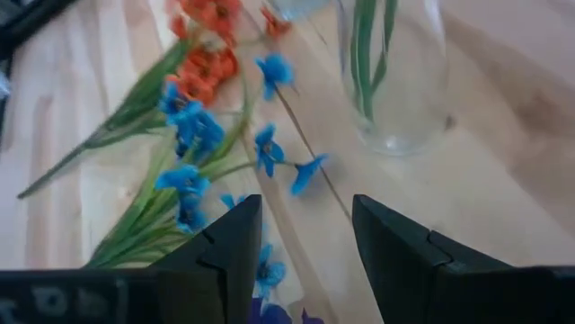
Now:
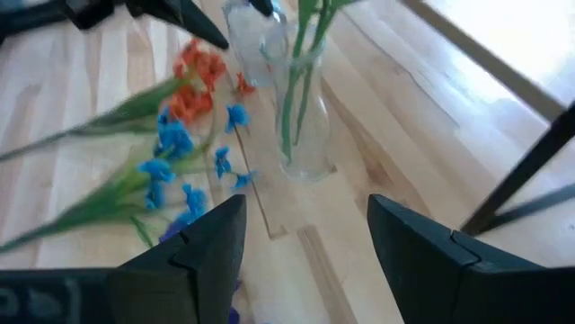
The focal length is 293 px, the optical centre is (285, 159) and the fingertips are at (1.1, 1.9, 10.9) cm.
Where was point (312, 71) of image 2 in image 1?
out of view
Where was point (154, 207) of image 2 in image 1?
[191, 231]
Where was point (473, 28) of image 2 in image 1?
out of view
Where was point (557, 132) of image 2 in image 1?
out of view
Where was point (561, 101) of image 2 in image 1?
out of view
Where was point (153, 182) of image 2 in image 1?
[182, 197]
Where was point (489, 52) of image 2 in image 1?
out of view
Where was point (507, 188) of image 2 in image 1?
out of view
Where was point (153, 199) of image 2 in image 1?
[188, 220]
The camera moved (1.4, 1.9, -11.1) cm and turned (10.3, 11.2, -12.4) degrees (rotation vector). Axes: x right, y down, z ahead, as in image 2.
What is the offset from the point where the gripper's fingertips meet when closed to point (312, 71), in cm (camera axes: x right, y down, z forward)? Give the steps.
Same point in image 1: out of view, so can't triangulate
Estimated depth ~ 20.4 cm
Right of the camera = (x - centre x) * depth / focal length = (312 - 285) * 20.4 / 293 = 1.9 cm
Down from the camera = (y - centre y) * depth / focal length = (71 - 159) * 20.4 / 293 = -6.1 cm
Offset = (right, down, depth) - fingertips = (1.9, -6.1, 20.4) - (1.1, 1.9, 10.9) = (0.8, -8.0, 9.5) cm
Between the fingers? no
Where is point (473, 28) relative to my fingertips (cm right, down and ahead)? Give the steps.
Same point in image 1: out of view, so can't triangulate
Estimated depth ~ 17.8 cm
Right of the camera ~ 11.6 cm
Down from the camera ~ -8.1 cm
Offset = (right, down, depth) - fingertips = (11.6, -8.1, 17.8) - (1.1, 1.9, 10.9) = (10.5, -10.0, 6.9) cm
Between the fingers? no
